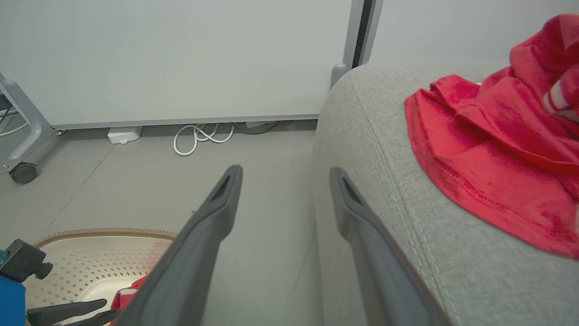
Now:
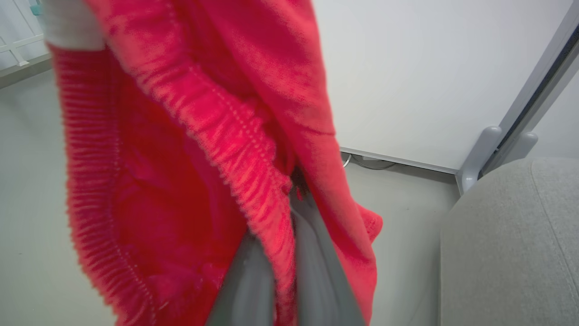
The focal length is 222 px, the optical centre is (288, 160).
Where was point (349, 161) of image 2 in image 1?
[233, 132]
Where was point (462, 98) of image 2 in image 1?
[305, 40]
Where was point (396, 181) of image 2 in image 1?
[280, 138]
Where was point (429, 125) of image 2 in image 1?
[287, 74]
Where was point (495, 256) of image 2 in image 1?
[330, 155]
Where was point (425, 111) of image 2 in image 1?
[279, 60]
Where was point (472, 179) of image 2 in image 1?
hidden
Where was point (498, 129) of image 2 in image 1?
[343, 65]
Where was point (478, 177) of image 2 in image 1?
hidden
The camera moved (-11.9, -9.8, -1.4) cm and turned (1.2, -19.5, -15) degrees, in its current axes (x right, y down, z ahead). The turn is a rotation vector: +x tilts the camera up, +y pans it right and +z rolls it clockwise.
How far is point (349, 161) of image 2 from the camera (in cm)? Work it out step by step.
In image 1: (233, 132)
Lens distortion: small
Without the rotation = (233, 132) rotated by (-1.2, 19.5, 15) degrees = (317, 134)
Disparity in x = 317 − 349 = -32 px
Pixels from centre = 317 − 288 = 29 px
Depth = (focal length × move right − pixels from centre × move ahead) ÷ disparity = (222 × (-11.9) − 29 × (-1.4)) ÷ (-32) = (-2641.8 − (-40.6)) ÷ (-32) = -2601.2 ÷ (-32) = 81.3 cm
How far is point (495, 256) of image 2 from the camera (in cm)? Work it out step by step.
In image 1: (330, 155)
Lens distortion: too large to triangulate
Depth by eye ≈ 27.2 cm
